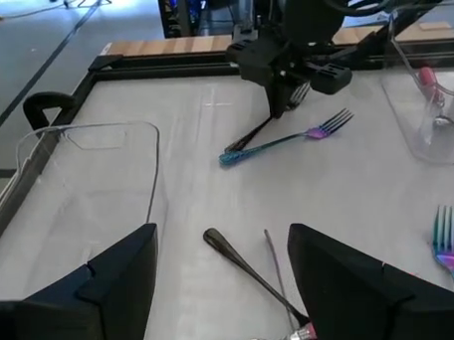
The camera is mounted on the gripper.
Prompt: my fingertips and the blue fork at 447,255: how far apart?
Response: 35.9 cm

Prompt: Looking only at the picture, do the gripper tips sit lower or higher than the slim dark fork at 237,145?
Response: lower

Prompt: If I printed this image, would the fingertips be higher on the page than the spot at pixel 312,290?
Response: yes

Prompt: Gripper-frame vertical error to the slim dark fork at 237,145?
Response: down: 6.3 cm

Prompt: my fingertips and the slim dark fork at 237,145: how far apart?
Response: 40.2 cm

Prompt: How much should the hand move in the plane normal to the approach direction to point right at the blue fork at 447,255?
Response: right: 26.4 cm and down: 13.7 cm

